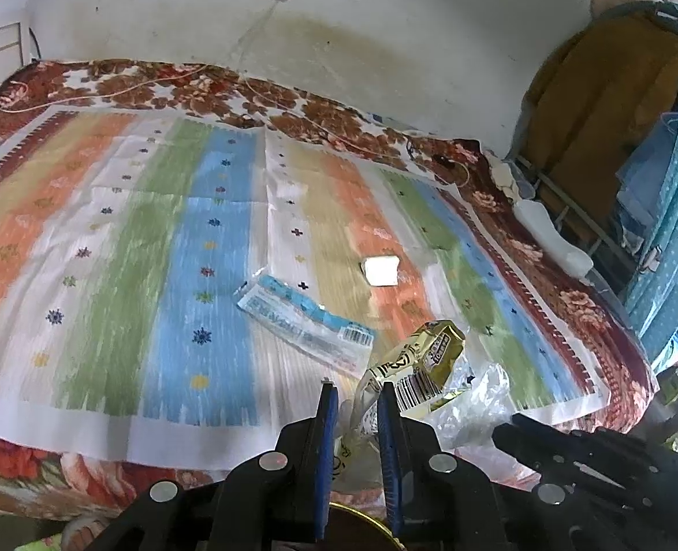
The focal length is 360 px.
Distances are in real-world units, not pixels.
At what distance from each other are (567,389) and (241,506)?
68.9cm

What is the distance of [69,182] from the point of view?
0.493 m

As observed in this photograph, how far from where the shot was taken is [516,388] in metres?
0.506

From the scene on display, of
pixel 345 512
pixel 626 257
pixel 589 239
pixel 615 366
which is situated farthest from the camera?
pixel 589 239

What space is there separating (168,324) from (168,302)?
3.5 cm

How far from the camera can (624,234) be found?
2.874 feet

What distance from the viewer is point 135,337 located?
1.128 feet

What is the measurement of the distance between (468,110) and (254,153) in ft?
3.194

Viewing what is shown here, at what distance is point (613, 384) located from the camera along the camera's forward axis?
0.602 m

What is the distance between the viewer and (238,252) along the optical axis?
518 mm

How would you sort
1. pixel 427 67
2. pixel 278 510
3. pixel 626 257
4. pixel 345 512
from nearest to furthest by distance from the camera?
1. pixel 278 510
2. pixel 345 512
3. pixel 626 257
4. pixel 427 67

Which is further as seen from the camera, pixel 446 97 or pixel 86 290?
pixel 446 97

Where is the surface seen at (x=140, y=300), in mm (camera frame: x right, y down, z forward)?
(-242, 24, 384)

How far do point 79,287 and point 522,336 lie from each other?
0.746m

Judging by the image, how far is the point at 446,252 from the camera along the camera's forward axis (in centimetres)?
76.4

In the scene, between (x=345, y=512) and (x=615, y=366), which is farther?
(x=615, y=366)

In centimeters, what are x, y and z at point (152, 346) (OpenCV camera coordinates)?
(-20.5, 7.3, 34.5)

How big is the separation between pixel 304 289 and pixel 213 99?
2.657ft

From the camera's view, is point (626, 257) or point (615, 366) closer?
point (615, 366)

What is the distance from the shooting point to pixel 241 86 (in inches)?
41.80

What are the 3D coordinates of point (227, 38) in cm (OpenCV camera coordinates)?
(-39.0, -83.0, 99.0)

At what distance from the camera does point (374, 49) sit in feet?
3.611

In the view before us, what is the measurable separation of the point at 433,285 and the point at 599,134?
984 mm
